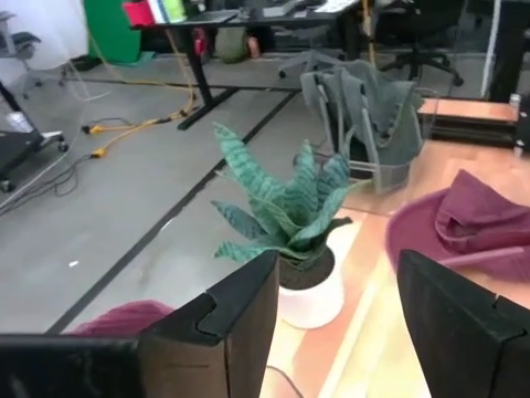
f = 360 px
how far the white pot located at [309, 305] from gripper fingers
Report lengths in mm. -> 326 mm
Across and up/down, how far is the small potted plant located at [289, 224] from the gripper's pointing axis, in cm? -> Left by 3.0 cm, then down by 8.7 cm
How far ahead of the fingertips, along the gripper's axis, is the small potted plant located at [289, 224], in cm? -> 23.0 cm
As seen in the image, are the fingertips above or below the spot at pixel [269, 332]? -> Above
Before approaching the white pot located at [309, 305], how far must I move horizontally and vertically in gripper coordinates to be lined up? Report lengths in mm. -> Left by 10 mm, then down by 201 mm
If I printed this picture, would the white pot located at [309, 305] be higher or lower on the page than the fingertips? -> Lower
